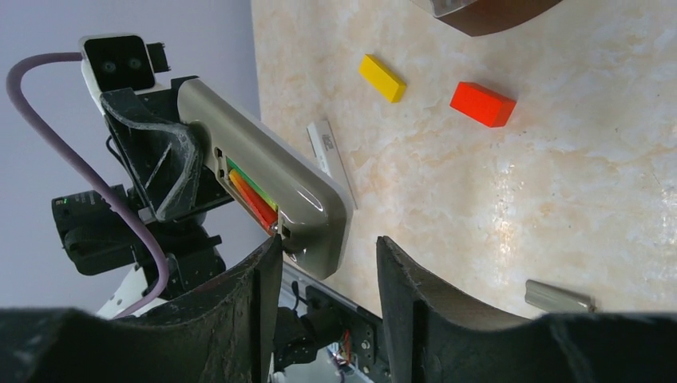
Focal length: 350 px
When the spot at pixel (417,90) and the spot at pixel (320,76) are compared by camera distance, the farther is the spot at pixel (320,76).
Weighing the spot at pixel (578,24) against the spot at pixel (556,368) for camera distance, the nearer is the spot at pixel (556,368).
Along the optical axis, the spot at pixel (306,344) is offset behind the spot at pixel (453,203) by one hundred forty-three millimetres.
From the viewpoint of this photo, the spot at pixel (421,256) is four hundred forty millimetres away.
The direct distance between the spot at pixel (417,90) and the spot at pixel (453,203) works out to one hundred thirty-eight millimetres.
